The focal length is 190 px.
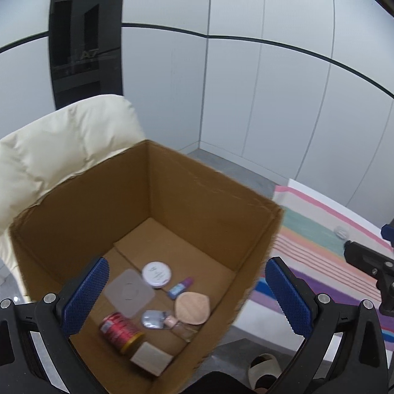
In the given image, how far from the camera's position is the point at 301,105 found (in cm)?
95.7

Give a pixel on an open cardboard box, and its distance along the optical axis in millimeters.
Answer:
(212, 194), 314 millimeters

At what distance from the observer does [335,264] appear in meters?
0.357

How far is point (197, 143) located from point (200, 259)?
139.1 cm

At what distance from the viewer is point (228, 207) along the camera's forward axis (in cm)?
30.7

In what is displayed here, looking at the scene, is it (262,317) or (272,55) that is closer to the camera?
(262,317)

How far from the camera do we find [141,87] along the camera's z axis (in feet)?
2.913

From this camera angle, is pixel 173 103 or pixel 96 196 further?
pixel 173 103

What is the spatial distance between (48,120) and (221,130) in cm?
131.1

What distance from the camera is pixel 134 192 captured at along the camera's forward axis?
0.371m

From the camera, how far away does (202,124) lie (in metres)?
1.533

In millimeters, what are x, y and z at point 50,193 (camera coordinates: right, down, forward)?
(-206, -7, 203)

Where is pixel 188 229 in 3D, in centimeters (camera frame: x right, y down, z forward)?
(-1.9, 7.2, 40.7)

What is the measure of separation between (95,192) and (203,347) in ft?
0.908

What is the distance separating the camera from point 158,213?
44.4 centimetres

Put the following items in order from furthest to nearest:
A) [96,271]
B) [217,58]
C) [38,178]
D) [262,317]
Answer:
[217,58] → [38,178] → [262,317] → [96,271]

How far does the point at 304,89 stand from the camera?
0.883 meters

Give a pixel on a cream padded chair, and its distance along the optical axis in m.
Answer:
(45, 151), 0.311 m

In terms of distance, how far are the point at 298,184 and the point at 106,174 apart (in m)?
0.607
